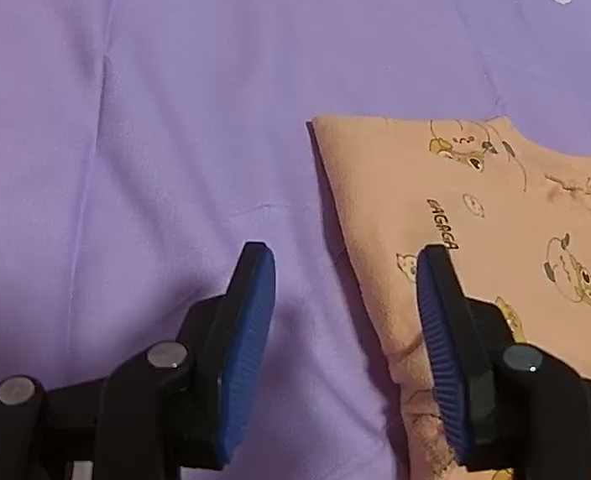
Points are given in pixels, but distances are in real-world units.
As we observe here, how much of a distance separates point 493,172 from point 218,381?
0.22 metres

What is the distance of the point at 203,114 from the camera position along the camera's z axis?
0.629 ft

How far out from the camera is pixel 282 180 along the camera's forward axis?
19.6 centimetres

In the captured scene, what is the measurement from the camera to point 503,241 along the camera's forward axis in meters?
0.22

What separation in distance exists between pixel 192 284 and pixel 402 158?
113mm

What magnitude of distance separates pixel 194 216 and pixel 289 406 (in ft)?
0.23

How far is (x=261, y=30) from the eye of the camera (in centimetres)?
23.0

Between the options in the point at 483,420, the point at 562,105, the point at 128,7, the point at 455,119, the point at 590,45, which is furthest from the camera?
the point at 590,45

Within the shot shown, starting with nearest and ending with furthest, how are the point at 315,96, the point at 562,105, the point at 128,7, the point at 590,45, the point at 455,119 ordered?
the point at 128,7 → the point at 315,96 → the point at 455,119 → the point at 562,105 → the point at 590,45

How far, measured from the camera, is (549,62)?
1.226 feet

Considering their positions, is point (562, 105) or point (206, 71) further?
point (562, 105)

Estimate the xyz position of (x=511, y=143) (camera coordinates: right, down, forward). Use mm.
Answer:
(125, -53, 277)

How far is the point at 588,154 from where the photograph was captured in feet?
1.08

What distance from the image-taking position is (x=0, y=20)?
164 mm

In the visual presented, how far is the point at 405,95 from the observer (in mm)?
259

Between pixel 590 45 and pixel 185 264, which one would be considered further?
pixel 590 45

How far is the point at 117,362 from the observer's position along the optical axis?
0.14m

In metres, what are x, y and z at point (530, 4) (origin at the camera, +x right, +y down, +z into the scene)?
(0.217, -0.212, 0.404)

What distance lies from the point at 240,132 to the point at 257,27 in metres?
0.07

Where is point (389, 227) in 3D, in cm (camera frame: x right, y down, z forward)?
(3.5, -0.4, 19.2)

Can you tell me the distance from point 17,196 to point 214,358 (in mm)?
101

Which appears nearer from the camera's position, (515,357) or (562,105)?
(515,357)

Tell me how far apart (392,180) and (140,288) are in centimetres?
11.1
